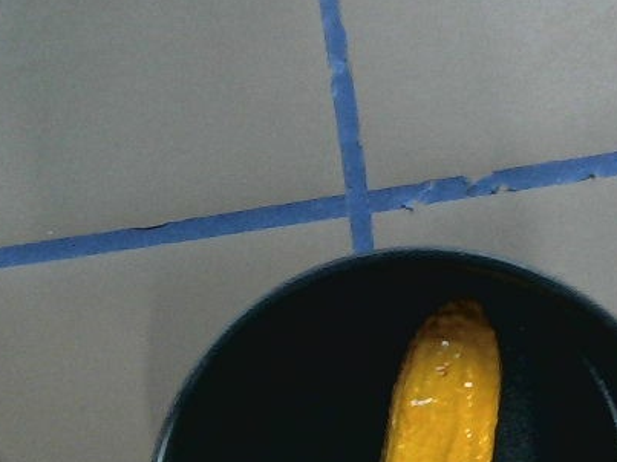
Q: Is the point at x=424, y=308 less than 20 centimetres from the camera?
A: nope
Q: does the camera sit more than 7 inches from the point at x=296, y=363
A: yep
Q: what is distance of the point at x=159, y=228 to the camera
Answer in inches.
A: 13.1 inches
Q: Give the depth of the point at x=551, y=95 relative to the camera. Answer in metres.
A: 0.295 metres
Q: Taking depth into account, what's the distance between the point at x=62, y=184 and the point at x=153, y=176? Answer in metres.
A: 0.046 metres
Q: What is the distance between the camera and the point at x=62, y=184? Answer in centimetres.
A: 34.6 centimetres
